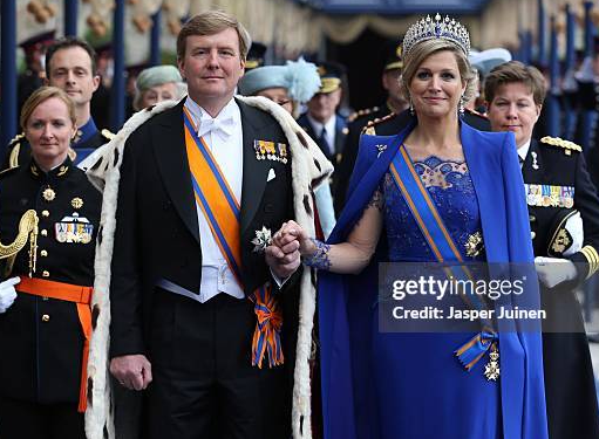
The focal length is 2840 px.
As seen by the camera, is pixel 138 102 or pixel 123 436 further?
pixel 138 102

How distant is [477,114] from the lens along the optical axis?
11.6 metres

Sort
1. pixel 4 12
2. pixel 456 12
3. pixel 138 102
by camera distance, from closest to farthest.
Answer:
pixel 138 102 < pixel 4 12 < pixel 456 12

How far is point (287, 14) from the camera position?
57.8 m

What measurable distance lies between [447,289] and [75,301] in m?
1.57

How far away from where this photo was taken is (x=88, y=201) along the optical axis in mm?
9191

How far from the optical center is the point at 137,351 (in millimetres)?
7922

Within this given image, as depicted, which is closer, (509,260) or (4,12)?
(509,260)

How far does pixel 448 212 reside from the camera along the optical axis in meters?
7.92

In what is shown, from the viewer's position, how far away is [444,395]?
794 cm

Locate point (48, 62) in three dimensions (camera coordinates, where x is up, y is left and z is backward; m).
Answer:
(0.61, 0.98, -11.07)

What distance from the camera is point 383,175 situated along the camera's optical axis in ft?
27.0

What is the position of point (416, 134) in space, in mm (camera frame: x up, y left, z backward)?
(250, -342, -8271)

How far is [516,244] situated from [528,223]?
10 cm

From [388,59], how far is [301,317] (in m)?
6.07

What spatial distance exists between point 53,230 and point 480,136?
1.59 metres

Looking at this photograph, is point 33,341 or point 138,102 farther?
point 138,102

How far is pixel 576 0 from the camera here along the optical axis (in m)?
28.7

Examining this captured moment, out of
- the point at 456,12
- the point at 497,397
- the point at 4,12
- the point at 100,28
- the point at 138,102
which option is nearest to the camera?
the point at 497,397

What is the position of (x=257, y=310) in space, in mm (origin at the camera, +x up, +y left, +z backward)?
(-258, 119, -8017)

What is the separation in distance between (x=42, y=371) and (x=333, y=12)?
6139 centimetres

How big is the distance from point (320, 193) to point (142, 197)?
1622 millimetres

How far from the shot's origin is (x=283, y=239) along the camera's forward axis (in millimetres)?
7848
